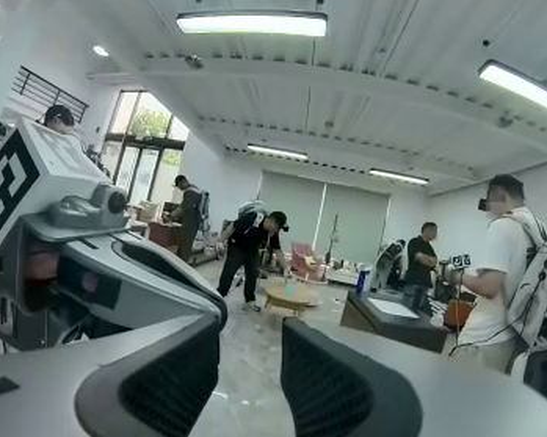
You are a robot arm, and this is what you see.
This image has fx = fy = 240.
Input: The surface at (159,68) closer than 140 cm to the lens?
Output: no
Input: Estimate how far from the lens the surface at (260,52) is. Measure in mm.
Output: about 2168 mm
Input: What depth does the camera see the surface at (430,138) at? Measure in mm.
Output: about 3236 mm
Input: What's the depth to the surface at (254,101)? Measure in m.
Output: about 3.299 m
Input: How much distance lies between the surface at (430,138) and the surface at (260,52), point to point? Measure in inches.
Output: about 110.7 in
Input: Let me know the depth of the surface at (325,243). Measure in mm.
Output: about 5015 mm
